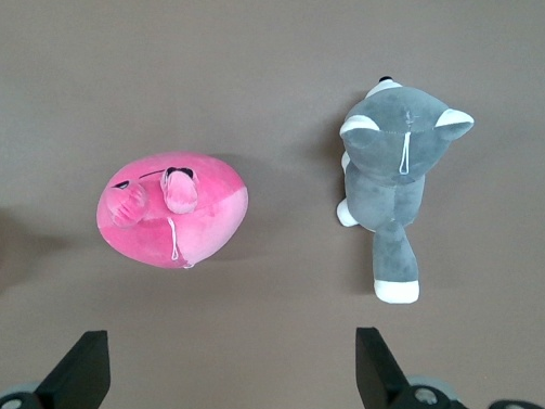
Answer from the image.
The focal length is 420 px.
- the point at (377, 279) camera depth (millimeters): 520
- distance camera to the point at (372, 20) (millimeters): 579
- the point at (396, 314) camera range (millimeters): 627
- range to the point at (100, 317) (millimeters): 633
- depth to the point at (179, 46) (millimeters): 586
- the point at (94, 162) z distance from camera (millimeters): 607
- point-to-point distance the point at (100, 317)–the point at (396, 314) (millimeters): 442
